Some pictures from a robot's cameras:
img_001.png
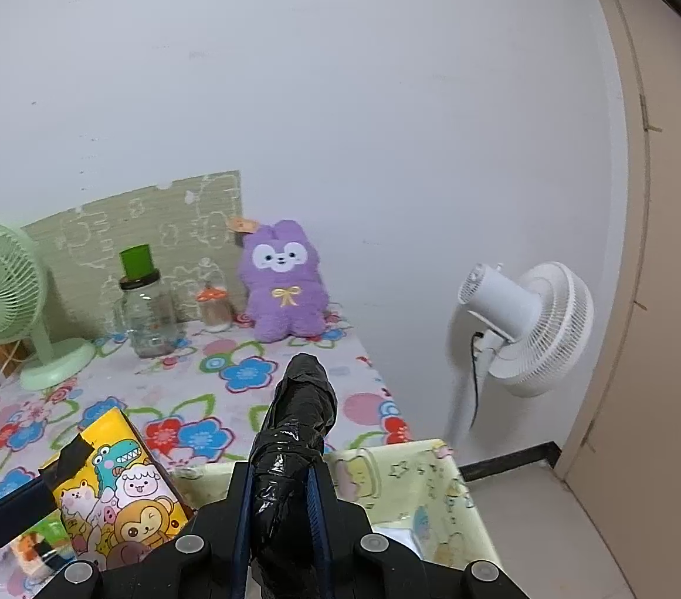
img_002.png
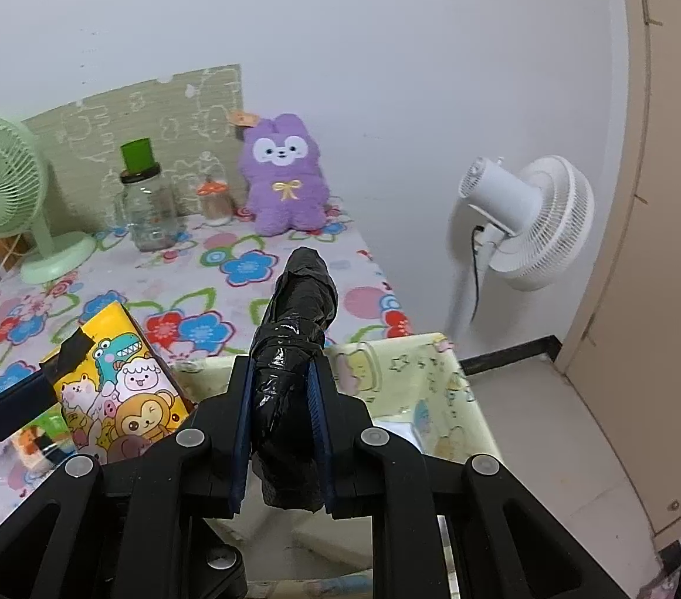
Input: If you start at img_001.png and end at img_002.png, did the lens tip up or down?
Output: down
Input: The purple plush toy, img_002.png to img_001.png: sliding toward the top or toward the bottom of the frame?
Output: toward the bottom
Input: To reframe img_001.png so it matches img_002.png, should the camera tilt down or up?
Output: down
